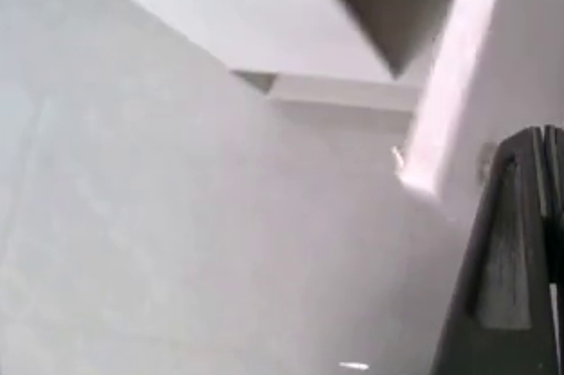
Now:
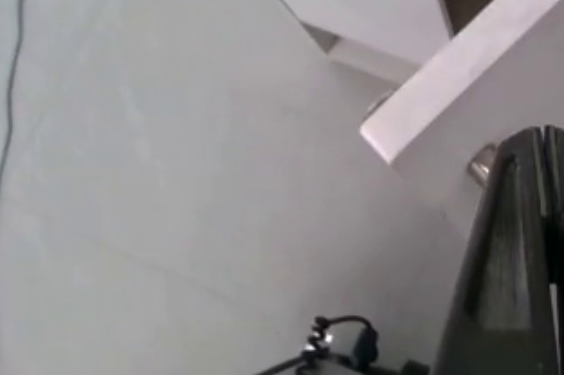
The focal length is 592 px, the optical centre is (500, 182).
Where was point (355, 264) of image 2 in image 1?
[348, 285]
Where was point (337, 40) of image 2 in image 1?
[274, 78]
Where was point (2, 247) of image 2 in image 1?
[5, 364]
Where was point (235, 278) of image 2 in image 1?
[237, 330]
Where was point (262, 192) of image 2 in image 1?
[241, 242]
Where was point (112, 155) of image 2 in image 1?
[88, 247]
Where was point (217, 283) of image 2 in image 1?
[221, 340]
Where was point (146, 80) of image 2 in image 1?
[101, 166]
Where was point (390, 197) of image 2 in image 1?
[363, 213]
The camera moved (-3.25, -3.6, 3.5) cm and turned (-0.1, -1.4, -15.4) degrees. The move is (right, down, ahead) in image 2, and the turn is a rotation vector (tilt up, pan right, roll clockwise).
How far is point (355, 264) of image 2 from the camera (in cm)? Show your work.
In image 1: (348, 285)
Lens distortion: small
With the camera's turn undone = (348, 285) rotated by (0.1, 1.4, 15.4) degrees = (342, 241)
Disparity in y = 241 - 264 = -23 px
Pixels from centre = 241 - 182 = 59 px
Depth = (focal length * move down - pixels from centre * move ahead) / disparity = (592 * (-3.6) - 59 * 3.5) / (-23) = (-2131.2 - 206.5) / (-23) = -2337.7 / (-23) = 101.6 cm
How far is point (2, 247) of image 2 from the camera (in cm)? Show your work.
In image 1: (5, 364)
Lens distortion: small
With the camera's turn undone = (5, 364) rotated by (0.1, 1.4, 15.4) degrees = (0, 226)
Disparity in y = 226 - 247 = -21 px
Pixels from centre = 226 - 182 = 44 px
Depth = (focal length * move down - pixels from centre * move ahead) / disparity = (592 * (-3.6) - 44 * 3.5) / (-21) = (-2131.2 - 154) / (-21) = -2285.2 / (-21) = 108.8 cm
